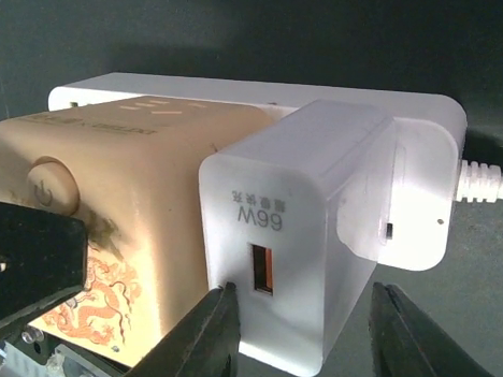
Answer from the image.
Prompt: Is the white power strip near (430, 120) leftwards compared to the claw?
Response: No.

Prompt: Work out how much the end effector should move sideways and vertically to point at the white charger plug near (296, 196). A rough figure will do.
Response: That's 0.00 meters to the left and 0.03 meters up.

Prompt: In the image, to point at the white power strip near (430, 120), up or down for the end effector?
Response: Needs to go up.

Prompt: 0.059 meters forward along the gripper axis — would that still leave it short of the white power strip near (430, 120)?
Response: No.

